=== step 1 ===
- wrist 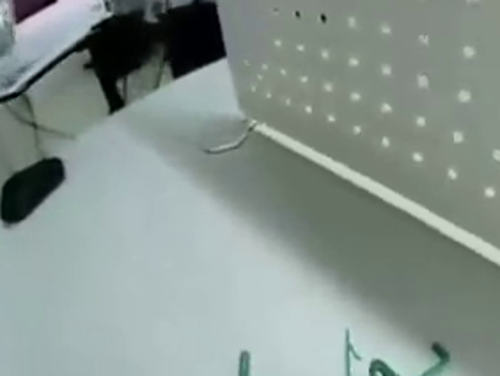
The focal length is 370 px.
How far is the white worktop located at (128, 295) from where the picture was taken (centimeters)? around 25.2 cm
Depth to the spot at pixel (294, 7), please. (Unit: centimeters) around 24.0 cm
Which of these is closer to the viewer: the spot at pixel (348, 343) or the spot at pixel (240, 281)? the spot at pixel (348, 343)
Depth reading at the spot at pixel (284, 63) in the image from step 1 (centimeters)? around 28.4 cm
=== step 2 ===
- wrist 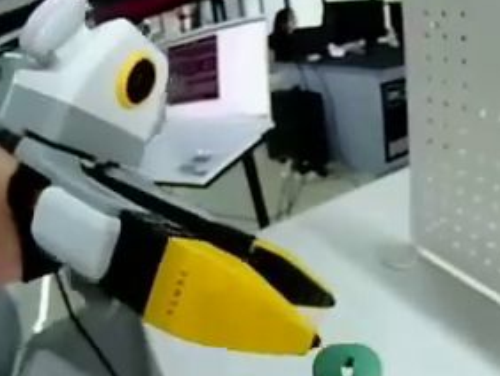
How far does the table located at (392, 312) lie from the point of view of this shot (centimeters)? around 41.2 cm
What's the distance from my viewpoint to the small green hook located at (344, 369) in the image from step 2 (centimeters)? around 11.2 cm
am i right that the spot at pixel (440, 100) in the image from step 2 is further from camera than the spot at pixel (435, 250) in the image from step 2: no
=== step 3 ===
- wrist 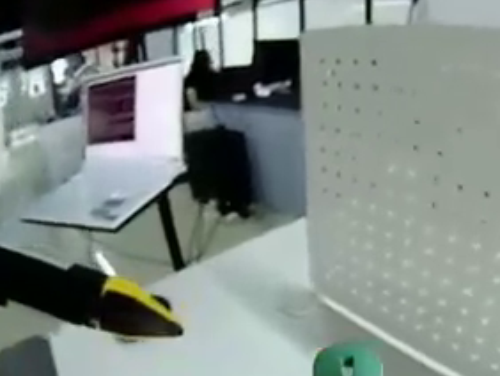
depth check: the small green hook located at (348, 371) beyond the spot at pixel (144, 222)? no
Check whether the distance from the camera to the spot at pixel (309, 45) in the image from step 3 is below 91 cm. yes
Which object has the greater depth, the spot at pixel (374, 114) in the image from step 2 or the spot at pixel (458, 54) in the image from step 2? the spot at pixel (374, 114) in the image from step 2
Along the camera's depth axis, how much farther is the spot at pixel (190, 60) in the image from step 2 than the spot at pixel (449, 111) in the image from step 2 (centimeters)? around 53.1 cm
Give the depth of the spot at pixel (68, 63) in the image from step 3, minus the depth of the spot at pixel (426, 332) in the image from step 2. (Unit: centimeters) 399.5 cm
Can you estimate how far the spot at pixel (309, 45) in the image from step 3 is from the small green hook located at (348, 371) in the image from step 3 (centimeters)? around 37.9 cm
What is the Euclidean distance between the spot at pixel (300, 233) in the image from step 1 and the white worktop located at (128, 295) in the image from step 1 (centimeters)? around 13.1 cm
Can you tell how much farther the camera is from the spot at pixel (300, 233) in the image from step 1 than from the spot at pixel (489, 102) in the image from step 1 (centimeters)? around 10.4 cm
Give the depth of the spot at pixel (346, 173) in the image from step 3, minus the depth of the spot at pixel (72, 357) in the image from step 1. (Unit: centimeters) 19.3 cm
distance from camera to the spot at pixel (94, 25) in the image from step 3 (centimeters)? around 69.6 cm
